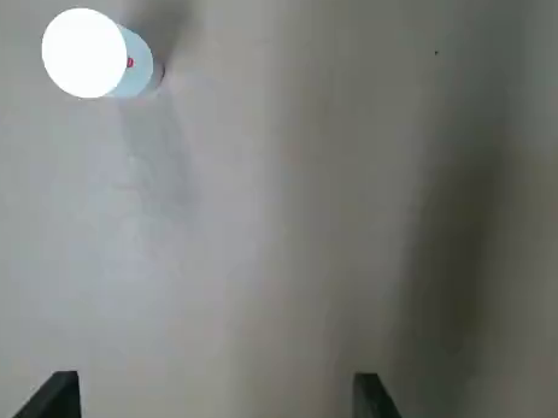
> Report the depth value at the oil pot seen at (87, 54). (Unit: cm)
Roughly 31.8 cm from the viewpoint.
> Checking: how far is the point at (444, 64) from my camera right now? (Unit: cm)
I'd say 52.2 cm.
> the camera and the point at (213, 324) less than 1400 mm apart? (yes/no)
Yes.
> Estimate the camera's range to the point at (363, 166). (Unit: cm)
I'd say 53.9 cm.
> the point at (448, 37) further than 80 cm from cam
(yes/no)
No.
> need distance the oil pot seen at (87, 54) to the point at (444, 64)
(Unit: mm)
roughly 373 mm
